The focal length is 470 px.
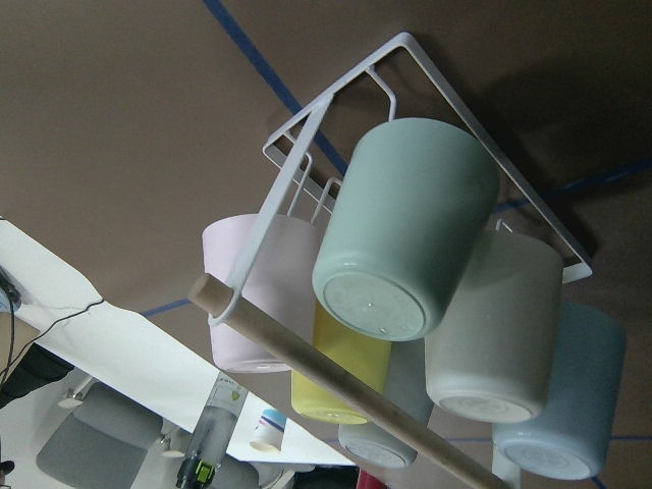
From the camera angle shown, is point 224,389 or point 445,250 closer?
point 445,250

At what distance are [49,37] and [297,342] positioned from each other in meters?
0.290

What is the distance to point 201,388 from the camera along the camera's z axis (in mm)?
1104

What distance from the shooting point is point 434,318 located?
0.186 meters

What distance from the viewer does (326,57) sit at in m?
0.292

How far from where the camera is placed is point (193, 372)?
1.036 metres

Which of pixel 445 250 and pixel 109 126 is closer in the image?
pixel 445 250

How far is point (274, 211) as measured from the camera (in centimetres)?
22.9

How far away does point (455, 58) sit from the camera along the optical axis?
272 millimetres

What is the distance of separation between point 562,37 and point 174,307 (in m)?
0.500

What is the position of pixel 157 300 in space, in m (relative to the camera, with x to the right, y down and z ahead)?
(-0.209, 0.065, 0.587)

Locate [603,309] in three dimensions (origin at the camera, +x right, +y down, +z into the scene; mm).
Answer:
(231, 52, 395)

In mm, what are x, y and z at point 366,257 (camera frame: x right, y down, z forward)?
(15, 4, 178)

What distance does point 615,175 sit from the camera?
0.300 m

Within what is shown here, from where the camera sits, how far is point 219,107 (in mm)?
341

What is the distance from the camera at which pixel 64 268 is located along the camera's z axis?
818mm

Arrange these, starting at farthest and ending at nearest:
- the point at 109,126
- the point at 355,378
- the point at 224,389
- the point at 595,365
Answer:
the point at 224,389 → the point at 109,126 → the point at 595,365 → the point at 355,378

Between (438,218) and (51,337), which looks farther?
(51,337)

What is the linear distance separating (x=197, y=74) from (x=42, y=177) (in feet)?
0.771

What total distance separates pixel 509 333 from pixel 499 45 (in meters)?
0.156

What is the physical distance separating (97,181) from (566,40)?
39.4 cm

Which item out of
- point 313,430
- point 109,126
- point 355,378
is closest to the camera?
point 355,378

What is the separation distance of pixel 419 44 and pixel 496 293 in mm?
147
